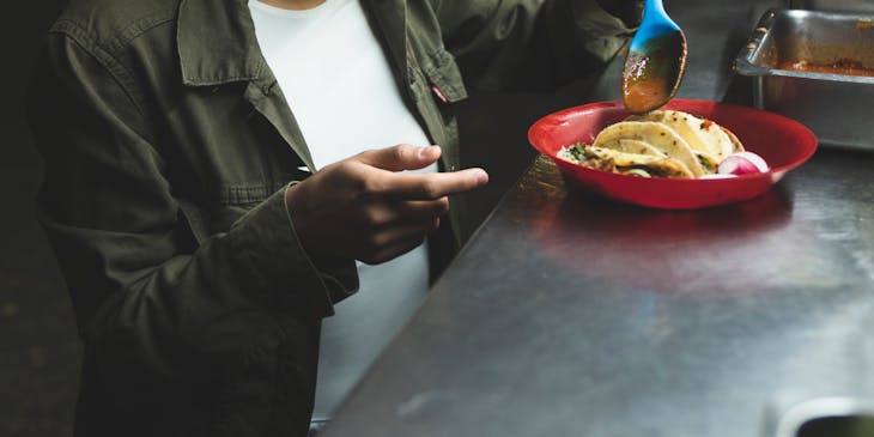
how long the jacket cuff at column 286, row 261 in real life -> 11.4 centimeters
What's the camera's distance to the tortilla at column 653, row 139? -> 107.8 centimeters
